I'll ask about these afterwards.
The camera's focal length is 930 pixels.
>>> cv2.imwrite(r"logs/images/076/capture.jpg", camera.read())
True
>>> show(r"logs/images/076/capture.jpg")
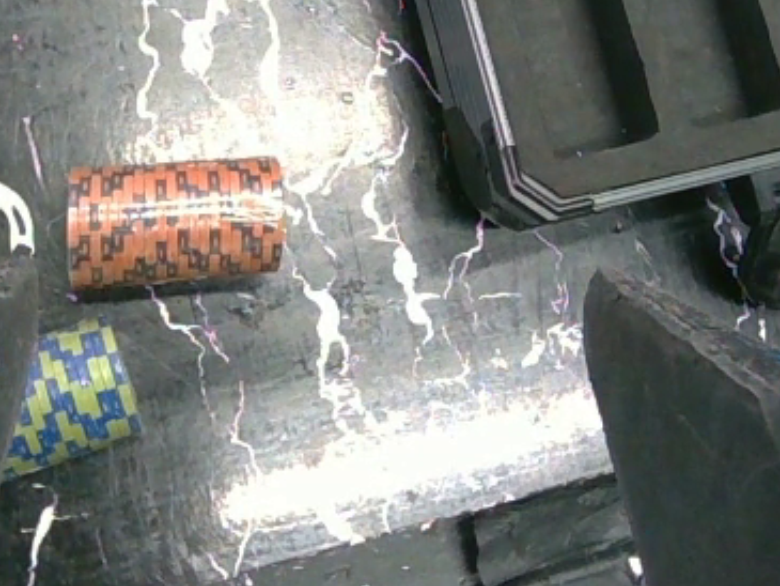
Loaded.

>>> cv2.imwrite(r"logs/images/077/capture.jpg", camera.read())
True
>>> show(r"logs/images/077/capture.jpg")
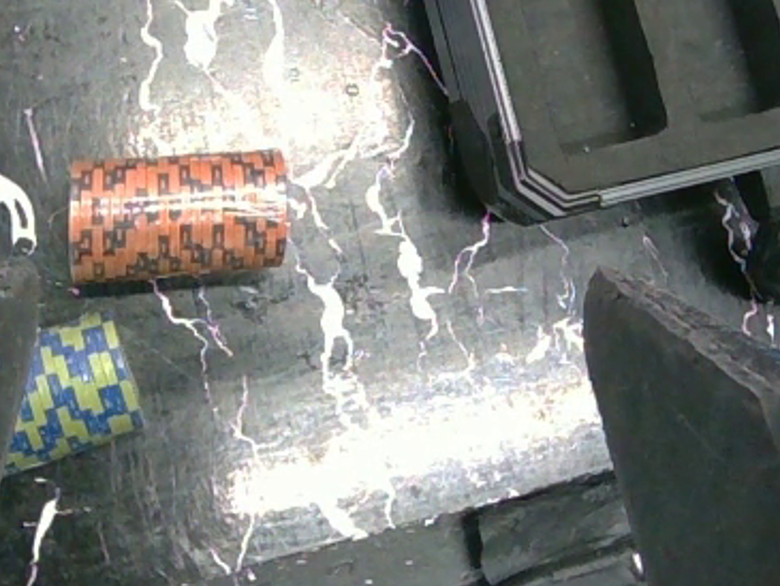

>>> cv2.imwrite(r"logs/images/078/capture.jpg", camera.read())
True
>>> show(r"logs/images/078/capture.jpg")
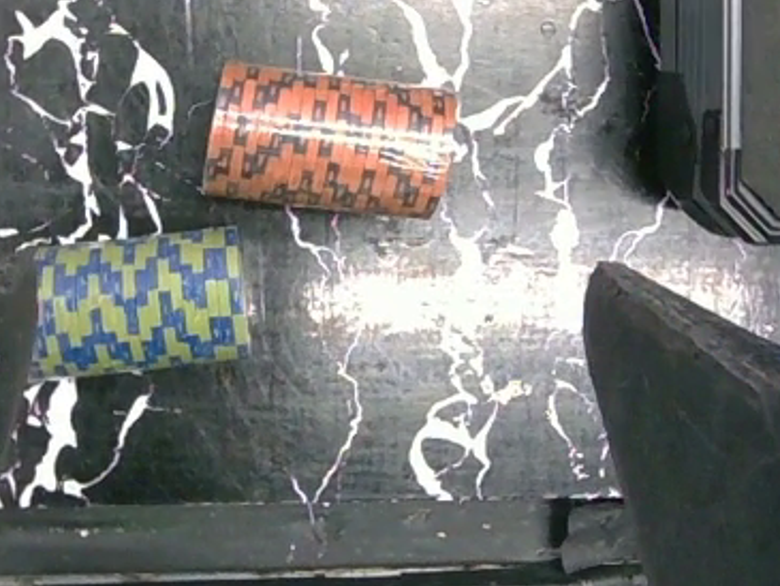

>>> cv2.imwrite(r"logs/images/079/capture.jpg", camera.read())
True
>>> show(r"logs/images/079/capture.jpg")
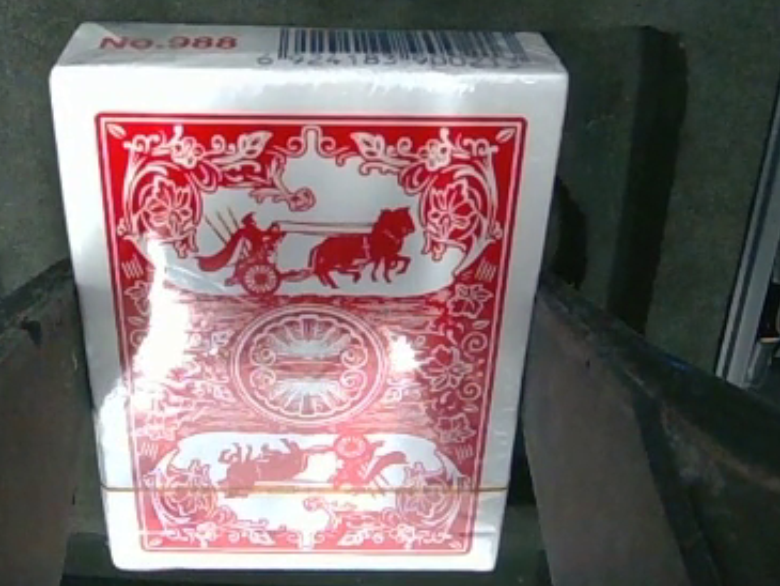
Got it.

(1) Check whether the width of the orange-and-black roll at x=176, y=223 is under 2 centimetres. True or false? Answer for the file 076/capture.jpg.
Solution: false
